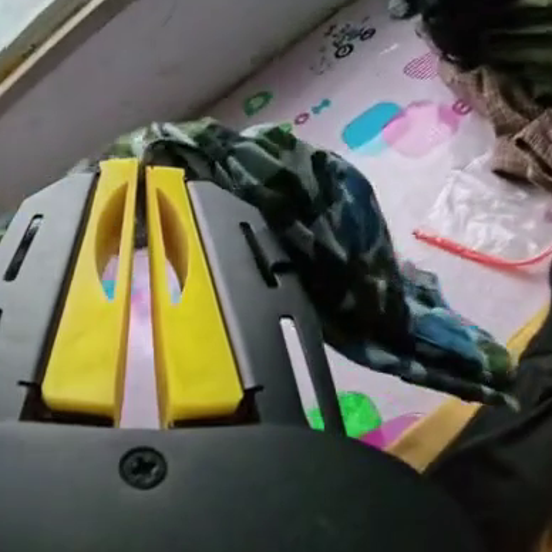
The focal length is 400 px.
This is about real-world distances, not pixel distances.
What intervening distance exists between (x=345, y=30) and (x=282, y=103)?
345 millimetres

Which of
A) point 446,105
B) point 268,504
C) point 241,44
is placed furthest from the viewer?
point 241,44

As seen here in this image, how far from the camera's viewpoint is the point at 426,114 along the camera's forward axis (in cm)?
85.4

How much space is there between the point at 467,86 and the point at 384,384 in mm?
560

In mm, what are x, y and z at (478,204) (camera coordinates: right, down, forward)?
(372, -104, 702)

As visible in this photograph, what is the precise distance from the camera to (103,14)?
0.963 meters

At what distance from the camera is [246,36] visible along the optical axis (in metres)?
1.189

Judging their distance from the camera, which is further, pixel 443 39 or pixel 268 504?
pixel 443 39

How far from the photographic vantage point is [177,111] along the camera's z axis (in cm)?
130.7

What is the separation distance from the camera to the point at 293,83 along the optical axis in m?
1.156

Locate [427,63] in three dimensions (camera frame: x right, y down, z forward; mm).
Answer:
(416, -492, 915)

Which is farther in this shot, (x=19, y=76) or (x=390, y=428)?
(x=19, y=76)

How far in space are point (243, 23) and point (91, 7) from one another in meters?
0.514

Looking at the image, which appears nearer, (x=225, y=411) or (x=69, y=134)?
(x=225, y=411)

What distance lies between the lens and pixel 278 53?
50.14 inches

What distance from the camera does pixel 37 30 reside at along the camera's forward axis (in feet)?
3.550

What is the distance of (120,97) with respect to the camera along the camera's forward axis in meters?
1.199

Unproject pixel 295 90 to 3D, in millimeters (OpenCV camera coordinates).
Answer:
(80, -544, 1136)

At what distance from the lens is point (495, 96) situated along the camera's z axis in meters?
0.660

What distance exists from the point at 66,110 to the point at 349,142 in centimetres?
96.3

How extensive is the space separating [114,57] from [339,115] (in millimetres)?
754

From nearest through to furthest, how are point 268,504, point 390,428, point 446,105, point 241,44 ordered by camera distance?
point 268,504 < point 390,428 < point 446,105 < point 241,44

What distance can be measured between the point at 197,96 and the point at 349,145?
663 mm
